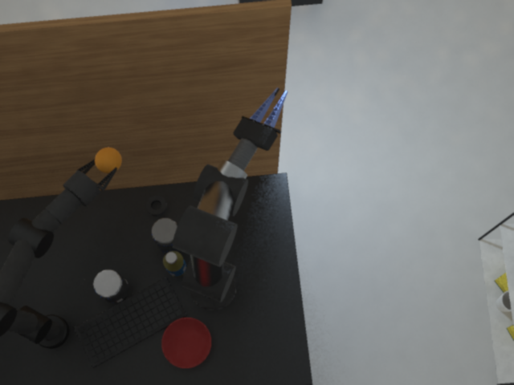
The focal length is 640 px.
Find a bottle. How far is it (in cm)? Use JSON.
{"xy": [174, 264], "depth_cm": 180.0}
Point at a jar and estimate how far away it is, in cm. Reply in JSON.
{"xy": [165, 234], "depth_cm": 180.2}
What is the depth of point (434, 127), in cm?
281.0
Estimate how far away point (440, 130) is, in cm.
280.7
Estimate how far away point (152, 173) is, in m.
2.472
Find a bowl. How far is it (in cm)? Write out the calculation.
Position in the image: (186, 342)
Edge pixels: (161, 342), (210, 342)
Size in pixels = 210 - 161 = 49 px
Physical size ≈ 13.9 cm
Depth = focal length · physical size / size in pixels = 640 · 13.9 / 49 = 181.6 cm
